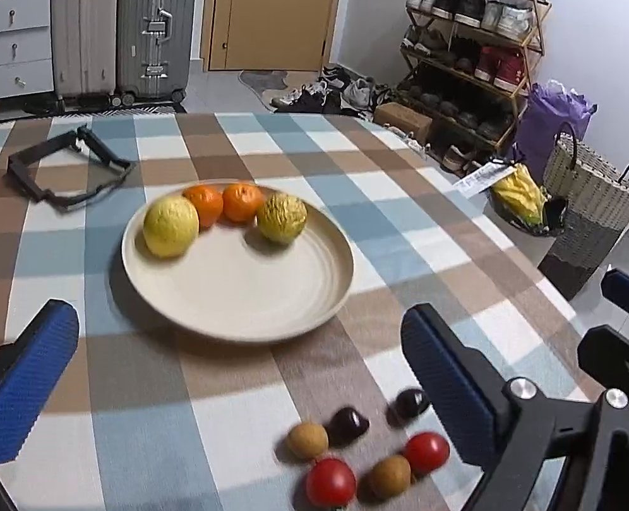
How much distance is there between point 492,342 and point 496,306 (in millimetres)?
52

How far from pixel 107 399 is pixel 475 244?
41.5 cm

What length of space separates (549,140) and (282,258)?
125.2cm

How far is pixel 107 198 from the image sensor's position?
361 millimetres

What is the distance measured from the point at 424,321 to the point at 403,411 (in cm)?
17.5

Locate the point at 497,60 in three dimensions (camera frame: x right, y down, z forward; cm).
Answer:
(78.8, -73.6, 132.1)

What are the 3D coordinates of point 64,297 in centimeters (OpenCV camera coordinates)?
(-19.2, 4.0, 26.0)

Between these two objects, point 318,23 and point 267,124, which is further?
point 318,23

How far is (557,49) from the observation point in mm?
1256

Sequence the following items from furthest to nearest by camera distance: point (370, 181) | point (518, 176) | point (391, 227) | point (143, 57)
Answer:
point (143, 57)
point (518, 176)
point (370, 181)
point (391, 227)

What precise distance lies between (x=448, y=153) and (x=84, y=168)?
5.152ft

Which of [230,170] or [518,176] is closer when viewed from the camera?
[230,170]

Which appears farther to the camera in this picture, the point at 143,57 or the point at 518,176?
the point at 143,57

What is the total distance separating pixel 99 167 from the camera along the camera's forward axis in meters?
0.399

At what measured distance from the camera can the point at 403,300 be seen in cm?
35.4

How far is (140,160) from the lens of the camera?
0.430 metres

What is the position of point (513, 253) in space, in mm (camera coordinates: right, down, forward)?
(257, 7, 453)

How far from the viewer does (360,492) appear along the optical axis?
0.213 m

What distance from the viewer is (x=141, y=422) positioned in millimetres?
212

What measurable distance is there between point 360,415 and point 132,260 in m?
0.210

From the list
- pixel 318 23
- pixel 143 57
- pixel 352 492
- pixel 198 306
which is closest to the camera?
pixel 352 492

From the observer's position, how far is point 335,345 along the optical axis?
29.8 cm

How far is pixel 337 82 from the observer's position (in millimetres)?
2195
